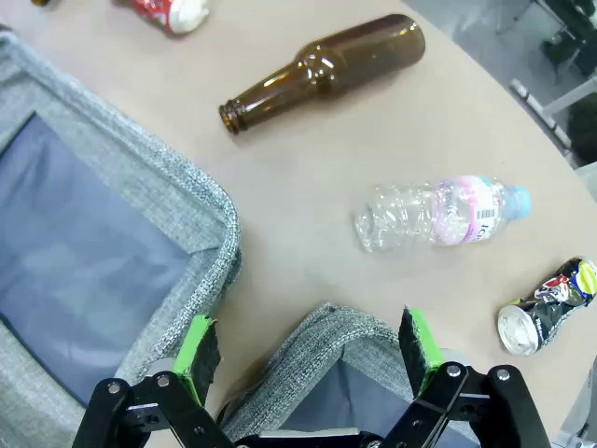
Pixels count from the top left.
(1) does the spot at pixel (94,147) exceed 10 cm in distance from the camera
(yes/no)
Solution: yes
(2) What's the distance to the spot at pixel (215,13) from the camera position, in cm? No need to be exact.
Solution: approximately 29 cm
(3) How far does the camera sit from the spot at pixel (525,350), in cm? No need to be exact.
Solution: approximately 25 cm
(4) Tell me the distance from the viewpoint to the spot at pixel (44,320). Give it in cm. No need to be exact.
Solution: approximately 22 cm
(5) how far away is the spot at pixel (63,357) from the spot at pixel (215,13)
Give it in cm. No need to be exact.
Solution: approximately 35 cm
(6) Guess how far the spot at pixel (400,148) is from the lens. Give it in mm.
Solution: approximately 293 mm
